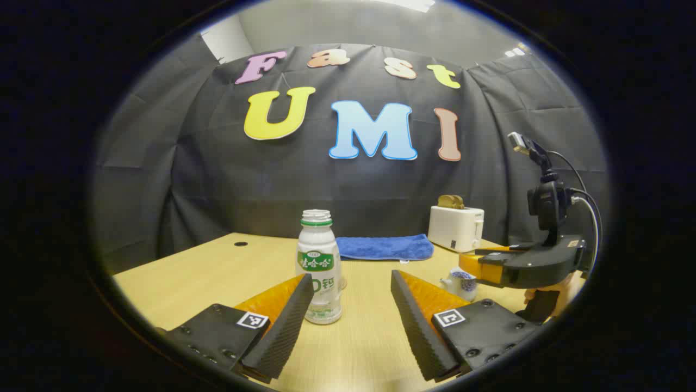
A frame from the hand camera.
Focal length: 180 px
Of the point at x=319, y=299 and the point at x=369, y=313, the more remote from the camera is the point at x=369, y=313.
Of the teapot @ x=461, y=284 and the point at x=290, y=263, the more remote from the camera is the point at x=290, y=263.
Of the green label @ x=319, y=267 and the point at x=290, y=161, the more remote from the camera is the point at x=290, y=161.
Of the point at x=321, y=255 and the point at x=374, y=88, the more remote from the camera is the point at x=374, y=88.
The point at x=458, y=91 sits 74.0 cm from the camera.
